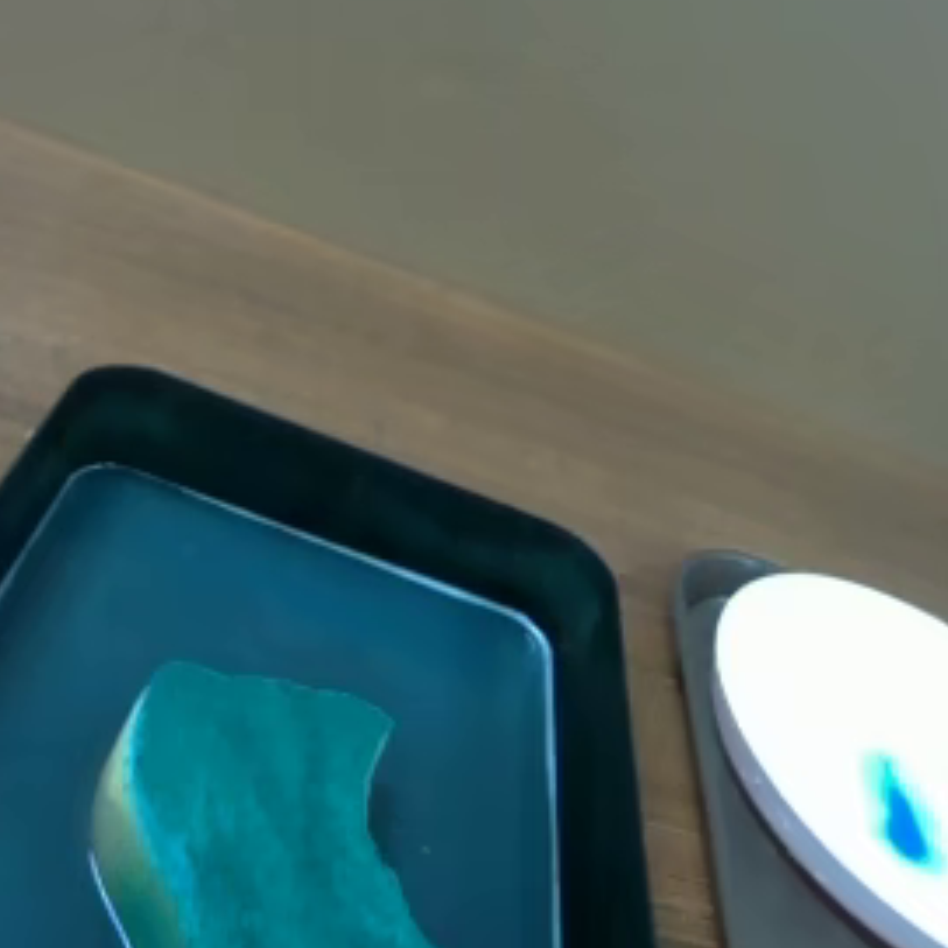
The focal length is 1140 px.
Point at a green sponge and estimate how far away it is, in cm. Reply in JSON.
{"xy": [274, 942], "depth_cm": 23.9}
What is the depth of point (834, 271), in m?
0.629
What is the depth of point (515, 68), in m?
0.565
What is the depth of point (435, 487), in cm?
36.7
